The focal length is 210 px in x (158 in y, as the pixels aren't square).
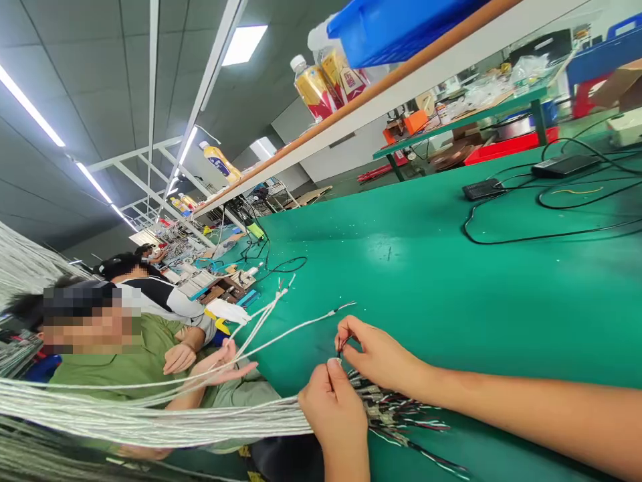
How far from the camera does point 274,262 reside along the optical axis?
92.4 centimetres

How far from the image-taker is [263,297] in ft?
2.290

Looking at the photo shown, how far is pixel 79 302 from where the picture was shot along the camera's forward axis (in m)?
0.462

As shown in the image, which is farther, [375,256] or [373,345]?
[375,256]

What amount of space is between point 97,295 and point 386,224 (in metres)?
0.954

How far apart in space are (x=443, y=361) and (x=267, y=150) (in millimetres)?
912

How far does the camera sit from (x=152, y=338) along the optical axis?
628mm

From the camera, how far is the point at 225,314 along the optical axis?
58.5 centimetres

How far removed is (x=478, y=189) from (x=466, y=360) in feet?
2.083

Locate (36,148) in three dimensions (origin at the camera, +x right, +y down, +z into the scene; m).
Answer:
(-2.968, -1.301, 1.665)

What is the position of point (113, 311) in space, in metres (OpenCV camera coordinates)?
(-0.629, 0.286, 0.532)

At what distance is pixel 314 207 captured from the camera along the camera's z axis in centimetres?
142.5

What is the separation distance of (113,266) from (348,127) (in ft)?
4.693

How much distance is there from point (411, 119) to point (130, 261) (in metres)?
2.759

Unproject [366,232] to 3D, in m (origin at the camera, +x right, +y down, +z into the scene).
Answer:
(0.150, -0.038, 0.800)

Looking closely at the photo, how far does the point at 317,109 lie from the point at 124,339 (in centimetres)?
101.5

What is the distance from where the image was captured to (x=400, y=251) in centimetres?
63.9

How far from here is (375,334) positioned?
315 mm

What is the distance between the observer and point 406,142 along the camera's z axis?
2.264m
